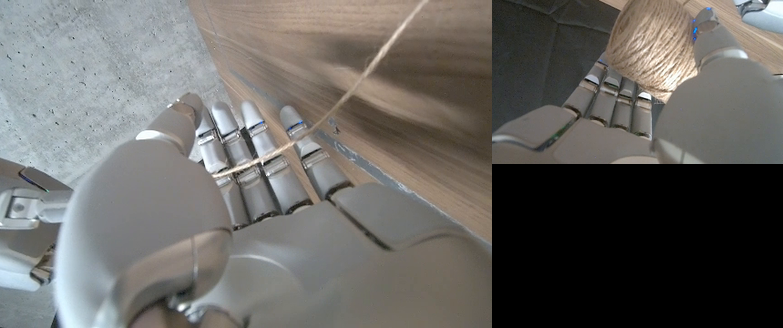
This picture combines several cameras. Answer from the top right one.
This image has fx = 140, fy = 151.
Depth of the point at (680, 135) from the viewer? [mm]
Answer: The distance between the lens and the point at (680, 135) is 52 millimetres.
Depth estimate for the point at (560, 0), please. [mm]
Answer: The point at (560, 0) appears at a camera distance of 442 millimetres.
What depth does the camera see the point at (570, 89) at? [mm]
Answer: The z-distance from the camera to the point at (570, 89) is 427 millimetres.
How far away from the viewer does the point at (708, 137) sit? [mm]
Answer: The point at (708, 137) lies at roughly 48 millimetres from the camera.
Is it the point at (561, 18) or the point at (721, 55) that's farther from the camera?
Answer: As for the point at (561, 18) and the point at (721, 55), the farther away is the point at (561, 18).
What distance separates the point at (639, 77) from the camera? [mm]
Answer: The image puts the point at (639, 77) at a depth of 115 millimetres.
